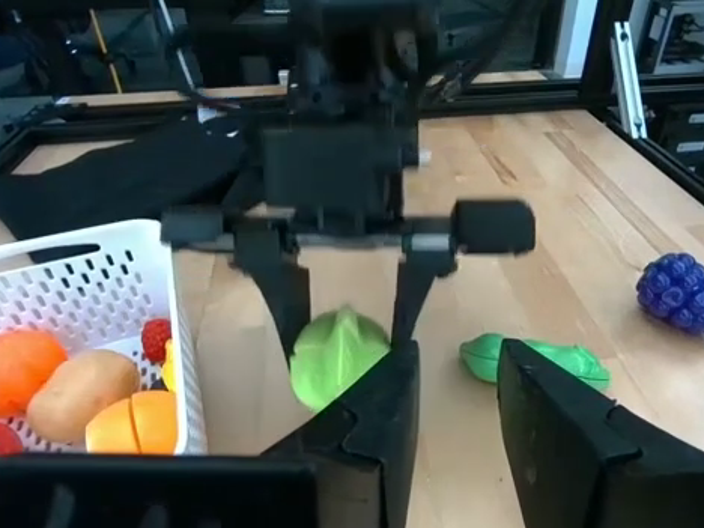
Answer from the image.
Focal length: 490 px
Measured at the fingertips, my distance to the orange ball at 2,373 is 28.8 centimeters.
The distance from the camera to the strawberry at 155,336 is 31.1 centimeters.
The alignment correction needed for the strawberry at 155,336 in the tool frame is 17.6 centimeters to the left and 8.7 centimeters down.
